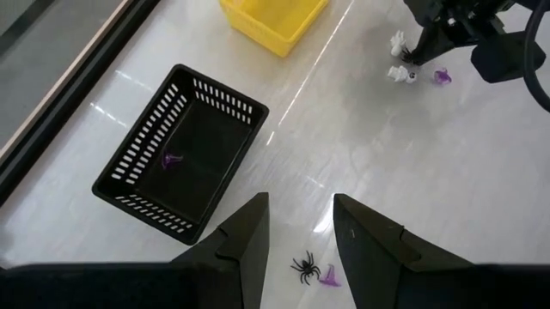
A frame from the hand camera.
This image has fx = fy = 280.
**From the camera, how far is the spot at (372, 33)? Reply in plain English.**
Its depth is about 37.9cm.

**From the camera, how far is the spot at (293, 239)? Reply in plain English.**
Its depth is about 31.2cm.

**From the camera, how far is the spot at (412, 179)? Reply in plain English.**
Its depth is about 33.5cm.

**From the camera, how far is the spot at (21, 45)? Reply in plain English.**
Its depth is about 125.1cm.

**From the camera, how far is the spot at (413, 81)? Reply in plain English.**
Its depth is about 36.5cm.

